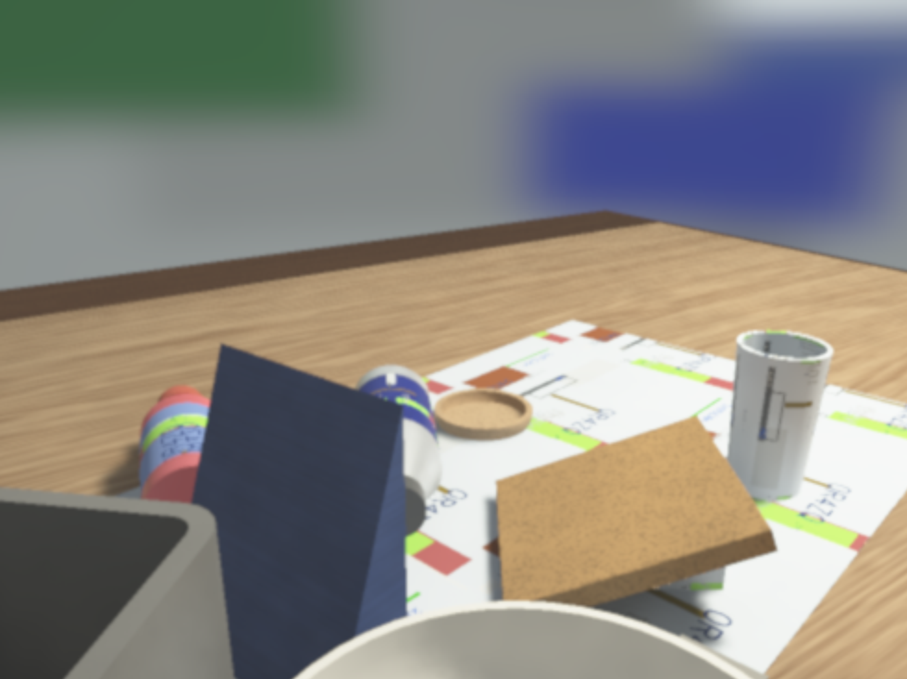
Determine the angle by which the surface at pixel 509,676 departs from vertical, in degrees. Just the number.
21

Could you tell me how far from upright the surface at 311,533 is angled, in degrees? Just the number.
19

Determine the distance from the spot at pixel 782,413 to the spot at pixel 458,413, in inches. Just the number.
9

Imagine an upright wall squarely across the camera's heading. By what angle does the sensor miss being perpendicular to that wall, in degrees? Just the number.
71

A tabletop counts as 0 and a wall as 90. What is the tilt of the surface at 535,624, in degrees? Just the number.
88

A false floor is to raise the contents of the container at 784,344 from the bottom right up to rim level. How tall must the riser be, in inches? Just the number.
3

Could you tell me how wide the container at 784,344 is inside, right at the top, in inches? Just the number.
2

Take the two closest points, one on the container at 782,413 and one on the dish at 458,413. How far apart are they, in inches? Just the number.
5

